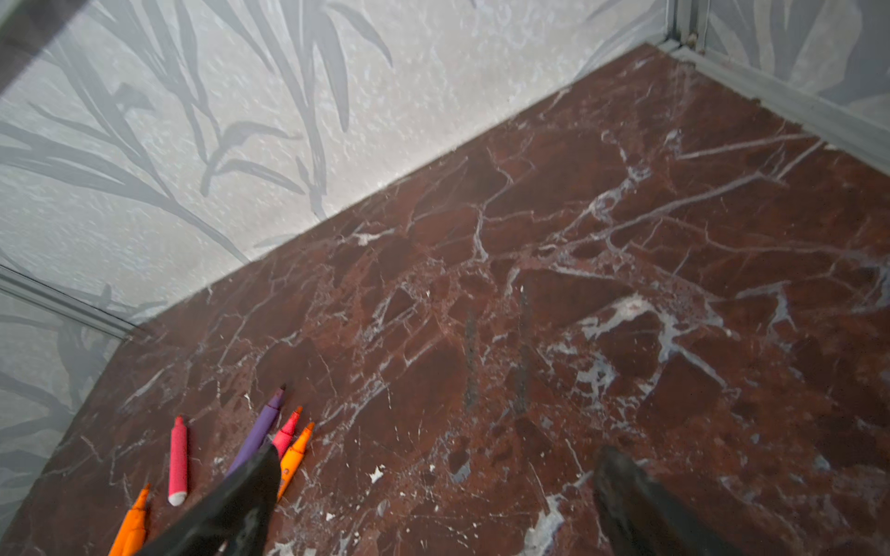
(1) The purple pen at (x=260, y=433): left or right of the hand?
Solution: For the purple pen at (x=260, y=433), it's left.
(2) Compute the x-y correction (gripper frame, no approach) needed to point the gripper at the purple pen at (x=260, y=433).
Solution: It's 7.2 in to the left and 7.9 in down.
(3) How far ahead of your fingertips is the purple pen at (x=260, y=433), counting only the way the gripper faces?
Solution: 6.7 in from the fingertips.
